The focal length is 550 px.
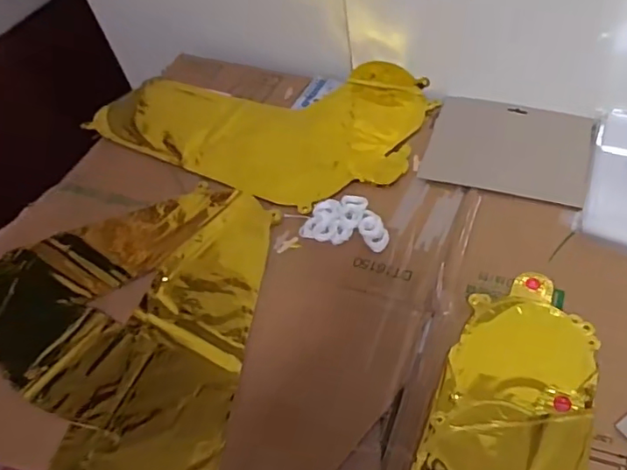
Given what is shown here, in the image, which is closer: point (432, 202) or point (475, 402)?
point (475, 402)

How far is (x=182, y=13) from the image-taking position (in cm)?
111.7

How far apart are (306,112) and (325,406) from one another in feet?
1.41

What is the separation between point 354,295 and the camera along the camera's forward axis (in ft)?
1.82

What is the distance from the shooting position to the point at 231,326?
0.55 metres

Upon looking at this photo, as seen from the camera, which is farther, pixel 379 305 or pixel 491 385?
pixel 379 305

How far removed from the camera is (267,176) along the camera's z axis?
0.70 meters

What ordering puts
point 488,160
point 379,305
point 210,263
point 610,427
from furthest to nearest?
point 488,160 → point 210,263 → point 379,305 → point 610,427

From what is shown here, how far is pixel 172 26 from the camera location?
3.655ft

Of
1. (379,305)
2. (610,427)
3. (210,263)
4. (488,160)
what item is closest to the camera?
(610,427)

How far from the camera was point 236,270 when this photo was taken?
1.945ft

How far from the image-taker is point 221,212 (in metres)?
0.66

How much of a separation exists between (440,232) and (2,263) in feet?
1.57

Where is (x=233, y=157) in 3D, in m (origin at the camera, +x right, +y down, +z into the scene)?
(-0.094, -0.095, 0.722)

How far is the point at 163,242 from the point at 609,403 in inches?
19.06

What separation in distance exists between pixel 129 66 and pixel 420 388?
850 mm

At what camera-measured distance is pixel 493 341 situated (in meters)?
0.49

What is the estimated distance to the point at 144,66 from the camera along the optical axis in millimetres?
1096

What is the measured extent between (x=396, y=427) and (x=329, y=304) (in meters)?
0.14

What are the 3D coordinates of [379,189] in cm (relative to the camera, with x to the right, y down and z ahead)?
(8.1, -5.2, 64.5)

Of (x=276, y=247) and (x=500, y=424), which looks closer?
(x=500, y=424)

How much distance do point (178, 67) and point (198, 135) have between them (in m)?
0.17

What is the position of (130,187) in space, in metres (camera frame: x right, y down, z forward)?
(-0.218, -0.055, 0.735)
